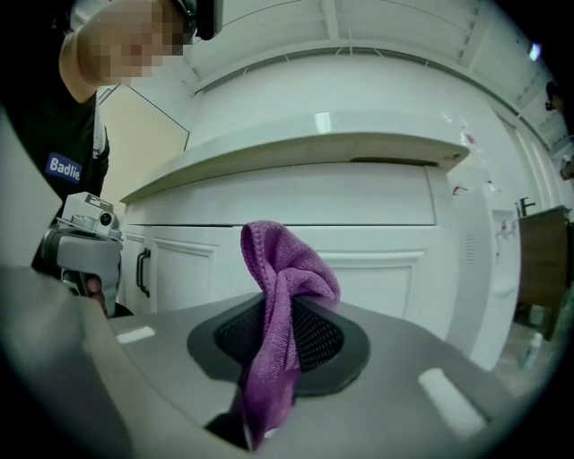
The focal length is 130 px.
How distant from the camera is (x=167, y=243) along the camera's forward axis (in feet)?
0.797

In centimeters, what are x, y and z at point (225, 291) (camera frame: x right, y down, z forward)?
(-9.3, 10.0, 18.8)

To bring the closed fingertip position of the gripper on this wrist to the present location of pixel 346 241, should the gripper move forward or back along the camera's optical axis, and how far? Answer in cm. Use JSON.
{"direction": "forward", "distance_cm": 4.5}

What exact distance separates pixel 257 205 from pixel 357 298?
0.608 feet

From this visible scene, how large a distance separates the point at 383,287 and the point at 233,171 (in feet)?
0.931

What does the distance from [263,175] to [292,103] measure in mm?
1093

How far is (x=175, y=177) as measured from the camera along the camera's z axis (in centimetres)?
22.7

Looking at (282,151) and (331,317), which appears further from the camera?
(282,151)

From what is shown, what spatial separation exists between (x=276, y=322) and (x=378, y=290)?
0.434 ft

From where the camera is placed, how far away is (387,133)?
118 mm

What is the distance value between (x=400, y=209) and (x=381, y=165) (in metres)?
0.070

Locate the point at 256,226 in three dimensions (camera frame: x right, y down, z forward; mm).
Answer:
(-19, 0, 88)

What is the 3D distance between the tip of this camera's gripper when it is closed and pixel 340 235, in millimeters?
96

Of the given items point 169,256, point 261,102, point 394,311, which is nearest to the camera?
point 394,311

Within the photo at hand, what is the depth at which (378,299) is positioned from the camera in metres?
0.137

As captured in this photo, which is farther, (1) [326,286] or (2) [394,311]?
(2) [394,311]

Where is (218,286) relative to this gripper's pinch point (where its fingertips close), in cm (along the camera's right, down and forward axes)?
(-10.1, 4.2, 8.7)

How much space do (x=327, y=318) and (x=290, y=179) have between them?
0.179 metres

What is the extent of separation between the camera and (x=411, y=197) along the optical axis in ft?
0.485

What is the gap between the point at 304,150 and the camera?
0.545 ft

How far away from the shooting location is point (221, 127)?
3.318 feet

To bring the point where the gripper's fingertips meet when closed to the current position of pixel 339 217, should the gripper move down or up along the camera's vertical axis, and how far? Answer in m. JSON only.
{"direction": "up", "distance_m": 0.065}

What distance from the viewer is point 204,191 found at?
23.6cm

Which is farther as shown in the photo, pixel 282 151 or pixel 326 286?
pixel 282 151

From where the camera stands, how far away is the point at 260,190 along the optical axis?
8.03 inches

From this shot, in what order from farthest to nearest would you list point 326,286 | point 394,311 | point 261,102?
point 261,102 → point 394,311 → point 326,286

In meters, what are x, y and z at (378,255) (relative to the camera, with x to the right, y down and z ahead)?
(0.109, 0.033, 0.139)
